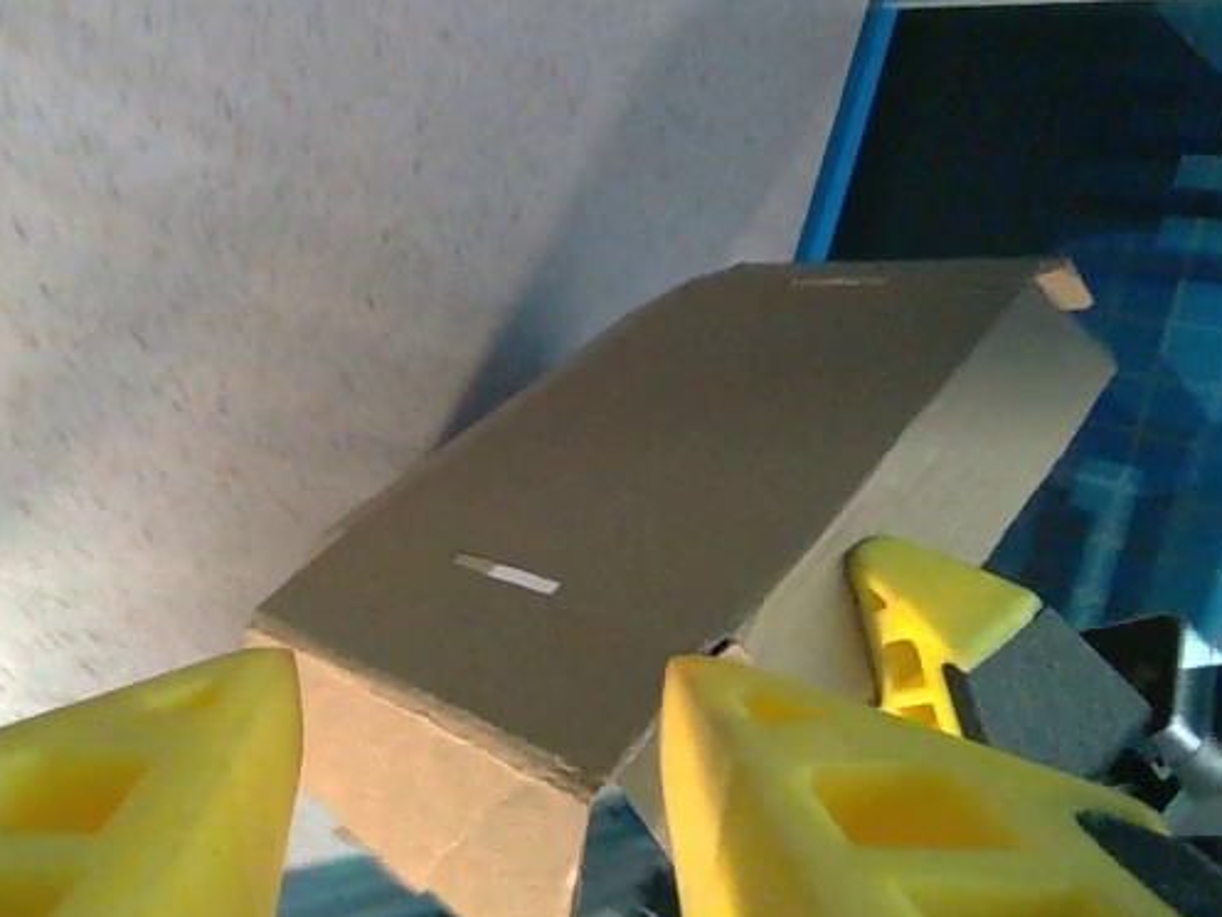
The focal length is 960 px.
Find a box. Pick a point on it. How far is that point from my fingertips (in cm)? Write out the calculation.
Where the fingertips would meet: pixel (481, 703), depth: about 9.3 cm
Box: pixel (661, 501), depth: about 26.3 cm
Forward = object depth - fingertip depth = 26.3 - 9.3 = 17.0 cm
Right of the fingertips: about 5.2 cm
Down from the fingertips: about 0.7 cm
Total distance = sqrt(forward^2 + right^2 + down^2) = sqrt(17.0^2 + 5.2^2 + 0.7^2) = 17.8 cm
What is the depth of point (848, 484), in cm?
24.1
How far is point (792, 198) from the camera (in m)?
0.72
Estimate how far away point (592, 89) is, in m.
0.53
